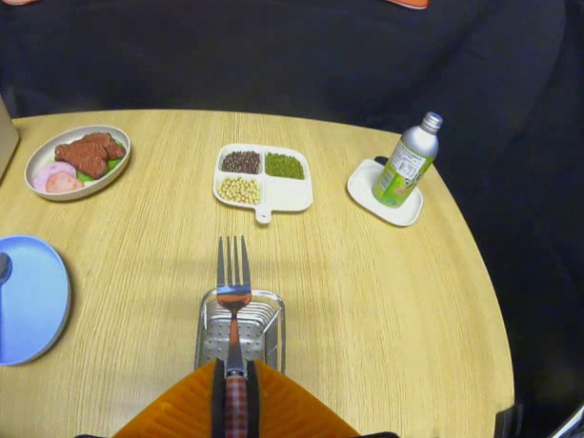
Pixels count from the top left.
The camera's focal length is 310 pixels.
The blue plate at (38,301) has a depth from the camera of 0.284 metres.
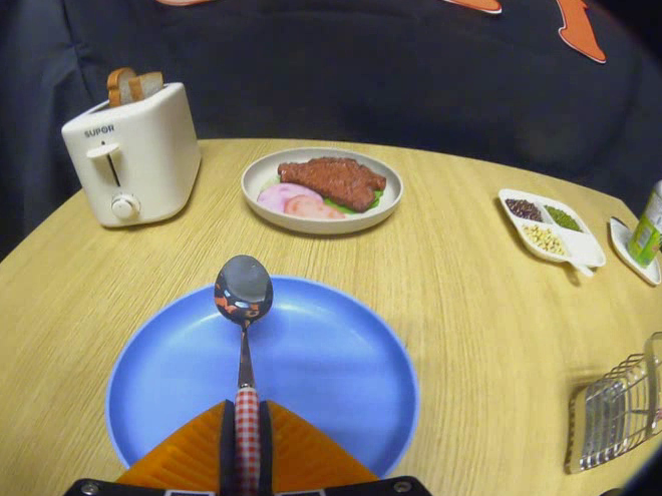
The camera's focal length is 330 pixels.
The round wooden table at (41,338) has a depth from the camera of 0.213 metres.
